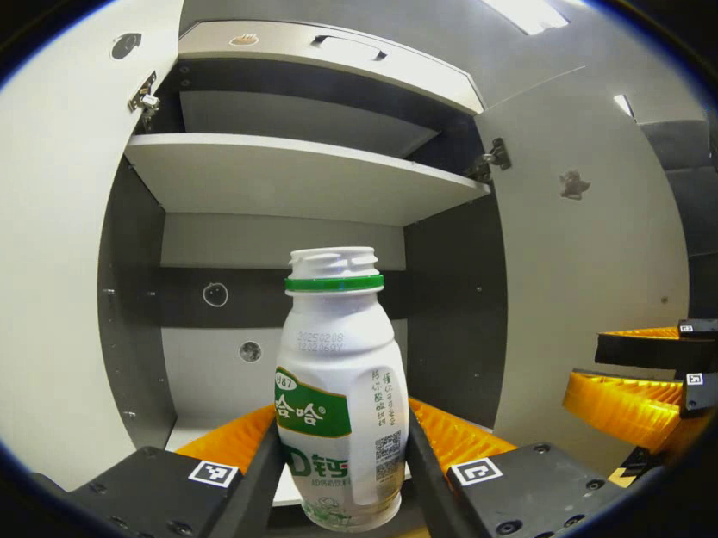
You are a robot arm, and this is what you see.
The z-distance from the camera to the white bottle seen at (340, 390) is 82 millimeters.
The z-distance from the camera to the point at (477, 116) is 369 millimeters.
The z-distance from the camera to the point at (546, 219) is 290 millimeters.
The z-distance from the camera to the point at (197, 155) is 244 millimeters.
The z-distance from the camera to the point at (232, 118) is 391 millimeters.
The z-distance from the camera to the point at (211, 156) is 252 millimeters.
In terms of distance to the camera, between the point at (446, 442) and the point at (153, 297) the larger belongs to the point at (153, 297).
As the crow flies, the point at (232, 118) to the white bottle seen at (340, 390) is 521 millimeters.
